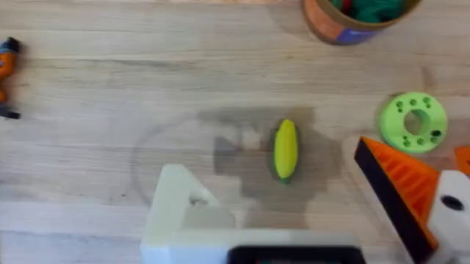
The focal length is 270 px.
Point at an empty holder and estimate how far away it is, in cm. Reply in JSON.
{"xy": [333, 26], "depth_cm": 35.0}
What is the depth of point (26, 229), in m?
0.424
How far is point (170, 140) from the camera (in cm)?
41.7
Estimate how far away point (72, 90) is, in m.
0.423
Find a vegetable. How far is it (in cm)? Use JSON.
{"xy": [286, 149], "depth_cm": 38.1}
